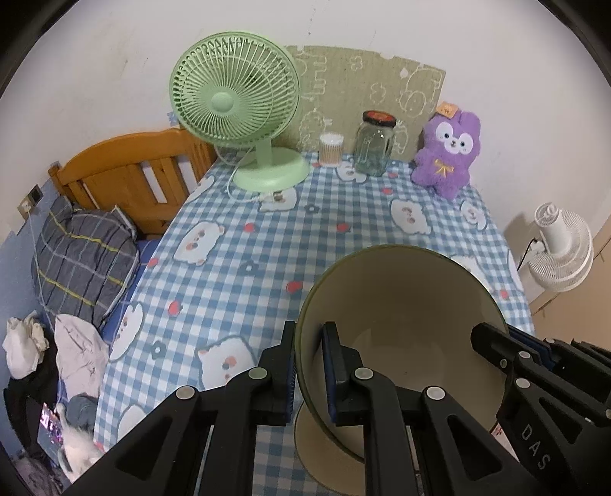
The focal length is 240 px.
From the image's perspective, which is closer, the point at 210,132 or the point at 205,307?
the point at 205,307

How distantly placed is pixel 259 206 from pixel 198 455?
42.2 centimetres

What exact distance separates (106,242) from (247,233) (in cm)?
67.8

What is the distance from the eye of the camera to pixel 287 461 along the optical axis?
0.179 metres

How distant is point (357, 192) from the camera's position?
0.465 m

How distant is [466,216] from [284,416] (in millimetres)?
524

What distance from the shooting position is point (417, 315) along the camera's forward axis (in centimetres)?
13.6

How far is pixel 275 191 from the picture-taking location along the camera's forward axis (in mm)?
465

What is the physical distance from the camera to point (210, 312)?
30.0 cm

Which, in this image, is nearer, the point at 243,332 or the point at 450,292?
the point at 450,292

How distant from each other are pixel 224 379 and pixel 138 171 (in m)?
0.734

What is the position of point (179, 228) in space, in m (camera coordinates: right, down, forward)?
(-0.241, -0.041, 0.404)

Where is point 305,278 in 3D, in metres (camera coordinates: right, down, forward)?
(0.000, 0.044, 0.335)

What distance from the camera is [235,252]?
14.46 inches

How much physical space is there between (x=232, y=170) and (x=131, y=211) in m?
0.578

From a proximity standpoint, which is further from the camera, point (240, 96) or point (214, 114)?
point (214, 114)

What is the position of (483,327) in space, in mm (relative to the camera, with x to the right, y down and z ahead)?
(103, 43, 102)

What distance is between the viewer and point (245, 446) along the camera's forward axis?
0.135 ft

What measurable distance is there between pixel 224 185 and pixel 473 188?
625mm

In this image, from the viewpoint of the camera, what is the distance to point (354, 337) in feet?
0.432

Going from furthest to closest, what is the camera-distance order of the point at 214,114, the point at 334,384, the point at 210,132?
the point at 210,132 > the point at 214,114 > the point at 334,384

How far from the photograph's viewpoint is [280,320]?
0.294 meters

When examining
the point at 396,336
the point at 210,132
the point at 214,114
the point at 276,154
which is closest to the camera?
the point at 396,336
